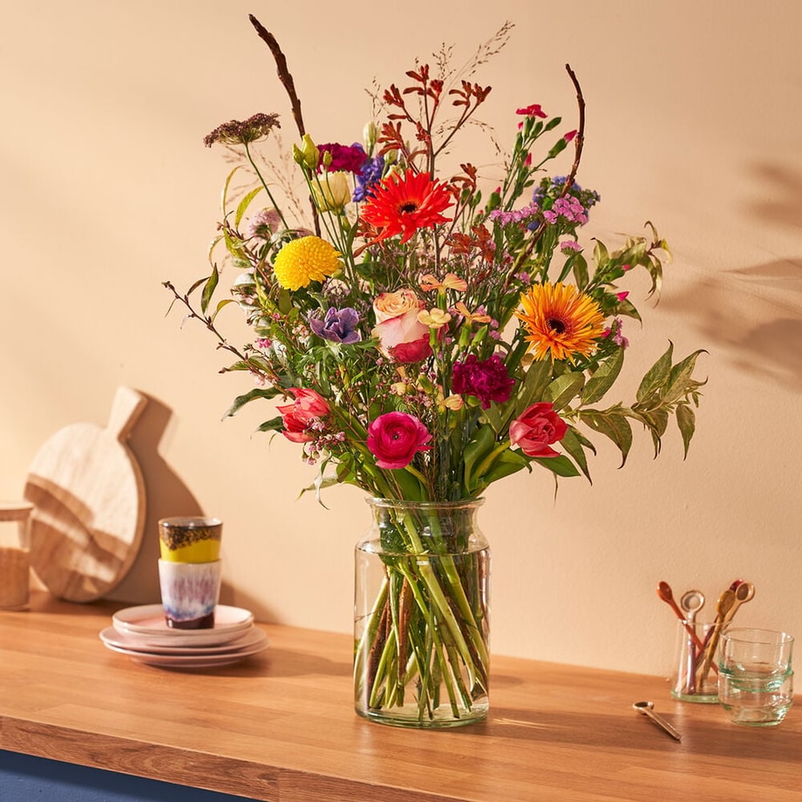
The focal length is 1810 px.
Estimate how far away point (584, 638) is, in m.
2.170
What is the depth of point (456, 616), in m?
1.921
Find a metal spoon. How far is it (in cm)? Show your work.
Pixel: (690, 616)
Edges: (689, 695), (692, 590)
Apparent size = √((692 − 689)² + (695 − 590)²) = 105 px
True size ≈ 12.0 cm
Distance from the camera = focal length × true size ÷ apparent size = 1810 × 12.0 ÷ 105 = 206.9 cm
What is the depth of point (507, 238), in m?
1.885
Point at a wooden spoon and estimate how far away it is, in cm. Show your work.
Pixel: (716, 634)
Edges: (698, 687), (729, 588)
Apparent size = √((729 − 698)² + (687 − 588)²) = 104 px
True size ≈ 11.7 cm
Distance from the camera = focal length × true size ÷ apparent size = 1810 × 11.7 ÷ 104 = 203.6 cm
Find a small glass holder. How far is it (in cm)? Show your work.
Pixel: (693, 664)
Edges: (691, 621), (696, 701)
Apparent size = √((696 − 691)² + (701 − 621)²) = 80 px
True size ≈ 9.1 cm
Distance from the camera = focal length × true size ÷ apparent size = 1810 × 9.1 ÷ 80 = 205.9 cm
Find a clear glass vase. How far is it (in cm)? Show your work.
Pixel: (422, 615)
Edges: (420, 727), (422, 502)
Apparent size = √((422 − 420)² + (727 − 502)²) = 225 px
True size ≈ 24.0 cm
Distance from the camera = focal length × true size ÷ apparent size = 1810 × 24.0 ÷ 225 = 193.1 cm
